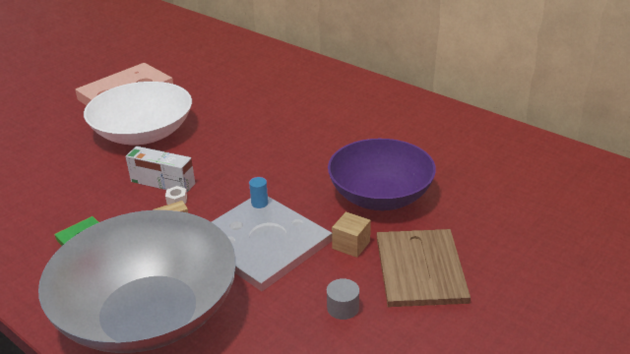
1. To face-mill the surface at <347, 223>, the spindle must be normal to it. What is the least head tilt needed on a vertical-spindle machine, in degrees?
0 degrees
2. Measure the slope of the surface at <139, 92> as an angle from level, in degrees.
59 degrees
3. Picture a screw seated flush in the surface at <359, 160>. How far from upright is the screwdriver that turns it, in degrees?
53 degrees
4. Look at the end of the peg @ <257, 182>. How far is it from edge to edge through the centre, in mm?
22 millimetres
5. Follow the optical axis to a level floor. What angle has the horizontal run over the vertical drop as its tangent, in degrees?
55 degrees
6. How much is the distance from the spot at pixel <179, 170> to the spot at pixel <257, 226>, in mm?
142 millimetres
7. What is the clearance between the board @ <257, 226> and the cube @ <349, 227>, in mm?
7 millimetres
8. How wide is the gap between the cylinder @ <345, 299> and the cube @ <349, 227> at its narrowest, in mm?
67 millimetres
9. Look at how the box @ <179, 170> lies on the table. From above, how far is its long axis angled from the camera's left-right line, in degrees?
22 degrees
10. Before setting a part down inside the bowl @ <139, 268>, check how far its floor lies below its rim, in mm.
59 millimetres
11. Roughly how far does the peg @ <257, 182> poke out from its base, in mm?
34 millimetres
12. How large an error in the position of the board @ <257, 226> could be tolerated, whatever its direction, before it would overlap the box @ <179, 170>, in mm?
87 millimetres
